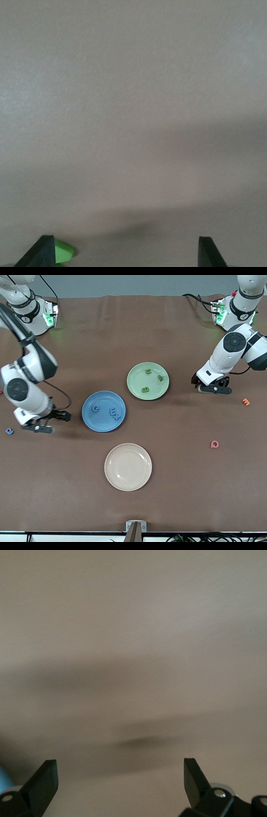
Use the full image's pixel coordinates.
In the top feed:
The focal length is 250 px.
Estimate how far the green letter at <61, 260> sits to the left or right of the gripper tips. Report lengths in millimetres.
57 millimetres left
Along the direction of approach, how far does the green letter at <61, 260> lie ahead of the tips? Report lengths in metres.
0.041 metres
